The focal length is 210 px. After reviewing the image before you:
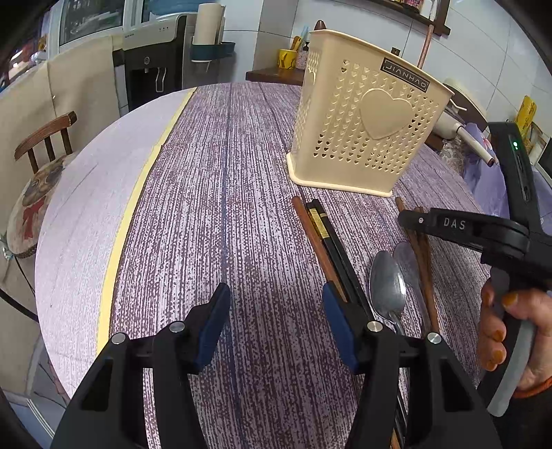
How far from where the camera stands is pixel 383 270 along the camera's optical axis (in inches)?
5.52

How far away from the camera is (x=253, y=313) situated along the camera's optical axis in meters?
0.126

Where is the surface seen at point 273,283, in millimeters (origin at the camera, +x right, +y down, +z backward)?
(-2, 35, -142)

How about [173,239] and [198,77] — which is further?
[198,77]

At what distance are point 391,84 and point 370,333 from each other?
17.5 centimetres

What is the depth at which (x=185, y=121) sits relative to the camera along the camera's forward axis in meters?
0.272

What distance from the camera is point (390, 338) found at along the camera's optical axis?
63 millimetres

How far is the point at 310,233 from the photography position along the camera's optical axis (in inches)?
6.61

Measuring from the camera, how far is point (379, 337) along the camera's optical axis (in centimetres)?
6.5

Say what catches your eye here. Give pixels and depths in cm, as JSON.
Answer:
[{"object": "counter", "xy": [214, 207], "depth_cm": 17.5}]

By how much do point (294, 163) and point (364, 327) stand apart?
0.177 m

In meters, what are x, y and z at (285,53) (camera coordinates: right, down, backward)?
(0.041, -0.821, -0.721)

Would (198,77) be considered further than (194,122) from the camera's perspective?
Yes

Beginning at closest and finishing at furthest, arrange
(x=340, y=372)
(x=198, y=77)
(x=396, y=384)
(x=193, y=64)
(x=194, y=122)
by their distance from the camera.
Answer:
(x=396, y=384), (x=340, y=372), (x=194, y=122), (x=193, y=64), (x=198, y=77)

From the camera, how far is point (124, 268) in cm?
12.5

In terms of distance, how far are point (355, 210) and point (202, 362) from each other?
18.8 cm

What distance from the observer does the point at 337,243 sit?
167mm

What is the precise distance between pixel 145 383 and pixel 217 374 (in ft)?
0.157
